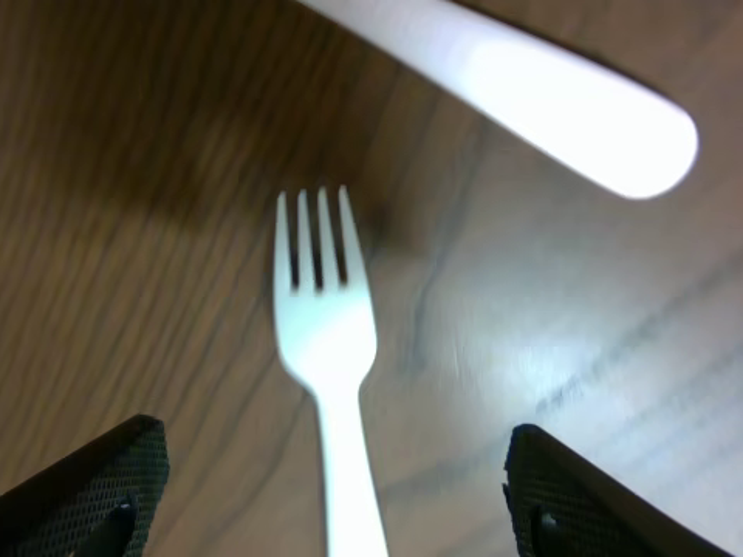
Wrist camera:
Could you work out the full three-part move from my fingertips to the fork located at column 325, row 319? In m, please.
left: 0.002m, then up: 0.005m, then forward: 0.045m

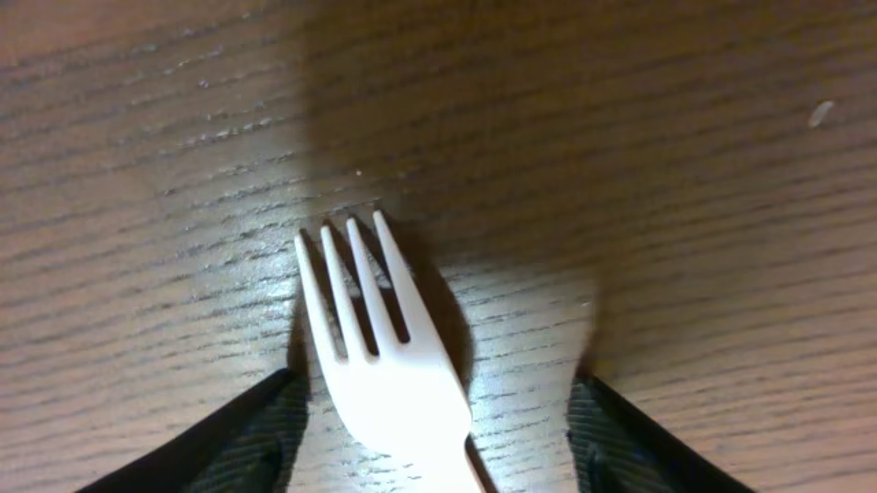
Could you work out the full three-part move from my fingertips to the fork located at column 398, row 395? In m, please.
left: 0.007m, then up: 0.010m, then back: 0.007m

